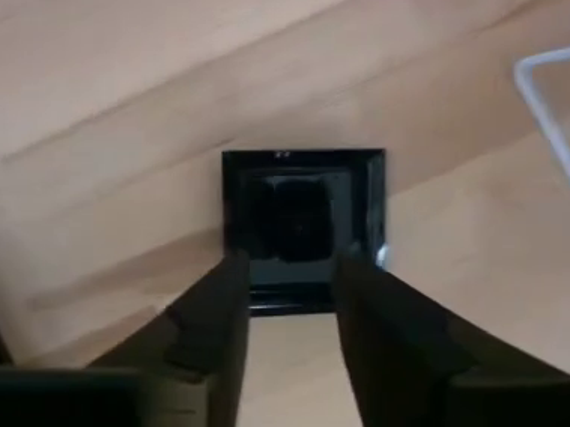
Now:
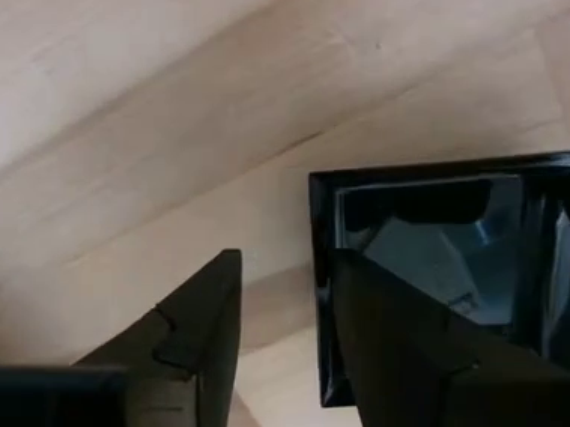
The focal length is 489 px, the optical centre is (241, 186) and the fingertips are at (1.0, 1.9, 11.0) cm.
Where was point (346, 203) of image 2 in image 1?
[243, 178]
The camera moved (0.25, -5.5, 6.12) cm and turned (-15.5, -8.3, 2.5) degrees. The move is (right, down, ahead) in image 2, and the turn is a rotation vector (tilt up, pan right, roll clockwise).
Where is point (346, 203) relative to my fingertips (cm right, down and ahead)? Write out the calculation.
Same point in image 1: (243, 178)
Lens distortion: small
Corrected for the turn = (243, 178) rotated by (15.5, 8.3, -2.5) degrees = (313, 39)
Parallax in y = 39 - 203 = -164 px
Pixels from centre = 39 - 186 = -147 px
Depth = (focal length × move down - pixels from centre × move ahead) / parallax = (489 × (-5.5) - (-147) × 6.12) / (-164) = (-2689.5 - (-899.64)) / (-164) = -1789.86 / (-164) = 10.9 cm
Right of the camera = (x - centre x) × depth / focal length = (346 - 241) × 10.9 / 489 = 2.3 cm
Down from the camera = (y - centre y) × depth / focal length = (203 - 186) × 10.9 / 489 = 0.4 cm
Offset = (right, down, depth) - fingertips = (2.3, 0.4, 10.9) - (1.0, 1.9, 11.0) = (1.3, -1.5, -0.1) cm
If I closed now, would that point be between the fingertips? maybe
